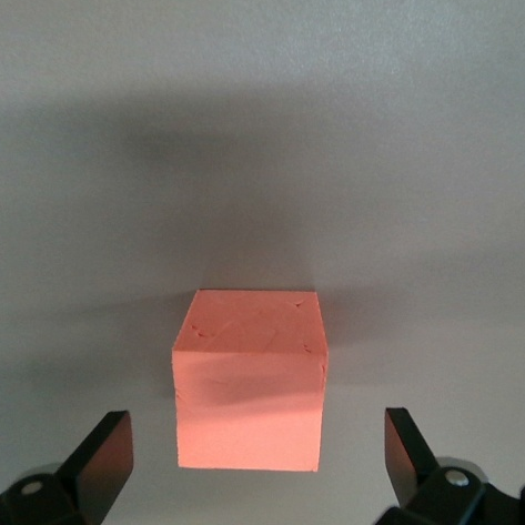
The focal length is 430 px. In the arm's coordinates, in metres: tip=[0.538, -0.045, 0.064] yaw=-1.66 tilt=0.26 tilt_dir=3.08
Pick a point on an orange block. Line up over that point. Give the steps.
Orange block: at (251, 350)
Spot straight below the gripper: (260, 393)
Offset right in the image ≈ -0.003 m
Offset up in the image ≈ 0.018 m
Image right, in the arm's axes = (cos(yaw), sin(yaw)) = (cos(-1.66), sin(-1.66)) = (-0.089, -0.996)
Image up, in the arm's axes = (-sin(yaw), cos(yaw)) = (0.996, -0.089)
Move = offset right * image right + offset up * image up = -0.003 * (-0.089, -0.996) + 0.018 * (0.996, -0.089) = (0.018, 0.001) m
Goal = tip + move = (0.538, -0.045) + (0.018, 0.001) = (0.556, -0.044) m
Length of the move = sqrt(0.018^2 + 0.001^2) = 0.018 m
Lined up already (within 0.02 m)? 0.018 < 0.02, so yes
